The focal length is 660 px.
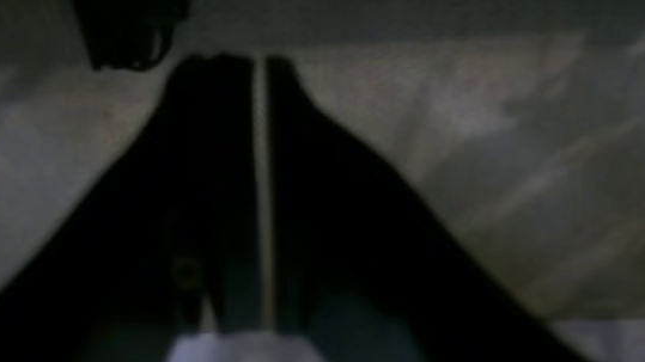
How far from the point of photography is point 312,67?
2.513 ft

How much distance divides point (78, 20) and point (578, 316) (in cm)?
102.5

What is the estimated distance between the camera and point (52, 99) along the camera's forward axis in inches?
30.13

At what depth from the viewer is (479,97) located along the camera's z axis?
0.824 meters

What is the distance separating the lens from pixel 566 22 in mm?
754

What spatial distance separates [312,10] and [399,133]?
0.729ft

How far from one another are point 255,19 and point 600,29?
389mm

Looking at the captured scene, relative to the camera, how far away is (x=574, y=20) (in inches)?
29.74

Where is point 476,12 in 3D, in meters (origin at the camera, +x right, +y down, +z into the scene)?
(0.166, -0.186, 0.733)

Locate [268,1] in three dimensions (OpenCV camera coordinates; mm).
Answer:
(-59, -192, 693)

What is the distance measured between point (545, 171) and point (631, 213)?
18.8 cm

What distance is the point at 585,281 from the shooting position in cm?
116.7

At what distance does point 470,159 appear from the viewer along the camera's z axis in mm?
906

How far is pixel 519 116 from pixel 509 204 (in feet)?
0.587

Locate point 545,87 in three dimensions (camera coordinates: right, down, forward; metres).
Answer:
(0.267, -0.115, 0.825)

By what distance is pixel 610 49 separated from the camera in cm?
79.1

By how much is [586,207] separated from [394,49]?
0.440 m

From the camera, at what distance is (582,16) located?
0.751 metres
